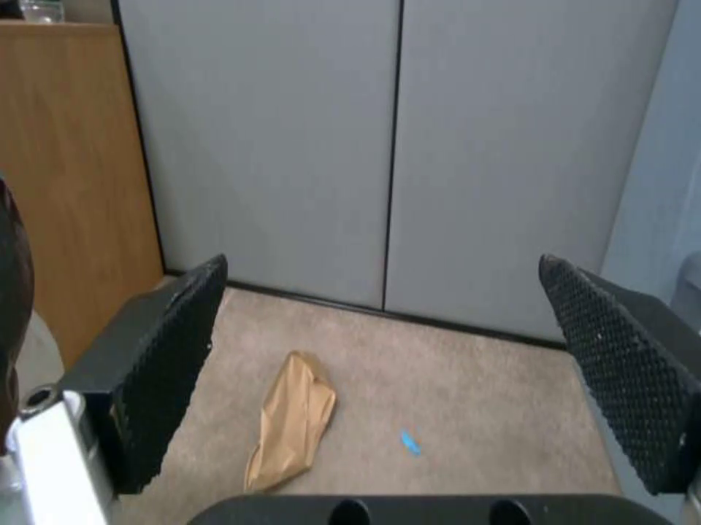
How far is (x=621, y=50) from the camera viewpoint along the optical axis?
1.906ft

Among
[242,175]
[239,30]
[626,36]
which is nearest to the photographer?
[626,36]

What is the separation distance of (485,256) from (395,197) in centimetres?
20.9

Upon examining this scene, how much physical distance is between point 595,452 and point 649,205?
30.8cm

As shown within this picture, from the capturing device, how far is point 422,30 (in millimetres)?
631

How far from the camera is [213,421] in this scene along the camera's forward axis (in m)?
0.61

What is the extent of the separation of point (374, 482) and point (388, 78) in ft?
1.72

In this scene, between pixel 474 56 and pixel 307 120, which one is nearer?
pixel 474 56

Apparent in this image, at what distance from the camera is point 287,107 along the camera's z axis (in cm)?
72.9

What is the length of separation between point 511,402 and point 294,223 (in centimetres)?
52.2

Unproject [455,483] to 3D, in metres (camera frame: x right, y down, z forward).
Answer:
(0.157, 0.265, 0.541)

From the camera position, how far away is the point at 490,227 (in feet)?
2.38

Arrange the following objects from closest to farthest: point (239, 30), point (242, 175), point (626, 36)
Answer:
1. point (626, 36)
2. point (239, 30)
3. point (242, 175)

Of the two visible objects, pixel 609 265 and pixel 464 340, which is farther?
pixel 464 340

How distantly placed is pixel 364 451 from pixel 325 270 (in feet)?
1.14

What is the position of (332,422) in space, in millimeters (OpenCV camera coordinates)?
(-34, 221, 620)

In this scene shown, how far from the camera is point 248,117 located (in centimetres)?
75.1

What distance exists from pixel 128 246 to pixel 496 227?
0.80 meters

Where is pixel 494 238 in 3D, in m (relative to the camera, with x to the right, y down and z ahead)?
(0.290, -0.022, 0.730)

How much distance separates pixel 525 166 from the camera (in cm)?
67.1

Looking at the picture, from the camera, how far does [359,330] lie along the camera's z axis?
2.635 ft

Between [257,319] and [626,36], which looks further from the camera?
[257,319]

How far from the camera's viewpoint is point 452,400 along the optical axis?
0.66 metres
